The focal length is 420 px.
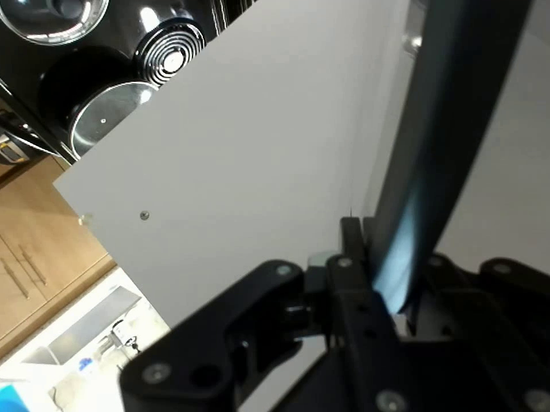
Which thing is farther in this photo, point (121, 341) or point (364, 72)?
point (121, 341)

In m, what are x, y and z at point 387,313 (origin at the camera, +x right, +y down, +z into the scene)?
(0.025, 0.024, 0.094)

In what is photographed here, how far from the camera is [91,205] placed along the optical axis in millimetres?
391

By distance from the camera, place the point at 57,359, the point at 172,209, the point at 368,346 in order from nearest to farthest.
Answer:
the point at 368,346, the point at 172,209, the point at 57,359

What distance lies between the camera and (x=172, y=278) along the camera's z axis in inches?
14.40

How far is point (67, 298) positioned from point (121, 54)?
1.24 metres

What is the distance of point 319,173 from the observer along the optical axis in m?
0.37

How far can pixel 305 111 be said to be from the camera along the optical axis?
0.39 m

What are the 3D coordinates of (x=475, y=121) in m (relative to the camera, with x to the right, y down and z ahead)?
(0.039, -0.017, 0.081)

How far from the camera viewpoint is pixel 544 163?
0.37m

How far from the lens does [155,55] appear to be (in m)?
1.11

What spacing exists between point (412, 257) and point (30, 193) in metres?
2.24

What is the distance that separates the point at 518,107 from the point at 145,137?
1.142 feet

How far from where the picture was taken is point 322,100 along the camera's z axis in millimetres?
388

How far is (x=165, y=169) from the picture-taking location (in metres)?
0.39

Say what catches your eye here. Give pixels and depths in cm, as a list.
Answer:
- lid (450, 109): 8.1 cm

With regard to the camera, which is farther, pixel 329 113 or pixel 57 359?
pixel 57 359

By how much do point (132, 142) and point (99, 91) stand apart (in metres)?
0.68
